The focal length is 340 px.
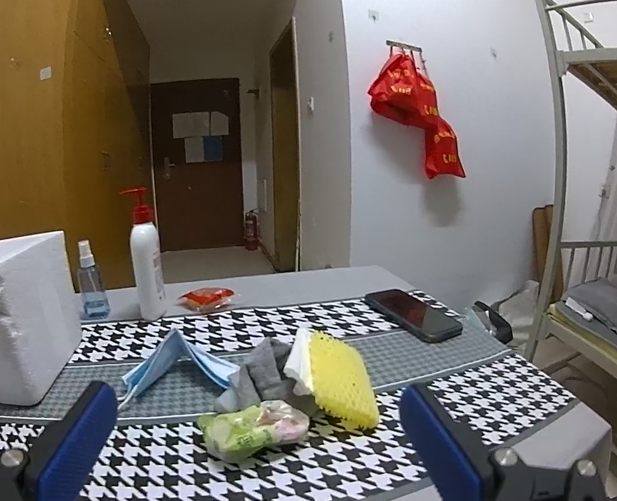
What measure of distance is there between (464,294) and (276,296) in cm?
159.5

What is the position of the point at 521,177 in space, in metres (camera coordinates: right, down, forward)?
(1.337, -0.479, 1.788)

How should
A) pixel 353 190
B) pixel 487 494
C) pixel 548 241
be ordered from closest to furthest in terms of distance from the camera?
pixel 487 494 < pixel 353 190 < pixel 548 241

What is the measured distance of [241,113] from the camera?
12.254ft

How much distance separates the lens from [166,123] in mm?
3513

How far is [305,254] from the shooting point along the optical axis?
7.396ft

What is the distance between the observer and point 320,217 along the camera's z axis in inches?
75.73

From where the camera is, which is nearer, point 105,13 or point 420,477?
point 420,477

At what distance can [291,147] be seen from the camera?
2.89 meters

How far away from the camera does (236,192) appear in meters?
3.94

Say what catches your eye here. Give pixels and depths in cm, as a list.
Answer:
- red packet (208, 297): 50.8 cm
- small spray bottle (91, 287): 46.0 cm
- blue face mask (162, 359): 32.5 cm
- black phone (413, 314): 48.5 cm
- open white foam box (2, 320): 21.9 cm
- pump bottle (147, 264): 45.2 cm

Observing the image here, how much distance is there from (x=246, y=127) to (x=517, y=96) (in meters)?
2.98

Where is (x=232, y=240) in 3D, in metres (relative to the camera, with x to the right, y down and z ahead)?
(-0.918, -0.127, 4.051)

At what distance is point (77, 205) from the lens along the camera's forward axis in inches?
53.89

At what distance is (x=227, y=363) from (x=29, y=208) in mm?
1482

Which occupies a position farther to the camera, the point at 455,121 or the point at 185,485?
the point at 455,121

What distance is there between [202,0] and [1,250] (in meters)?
3.11

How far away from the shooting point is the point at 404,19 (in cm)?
137.1
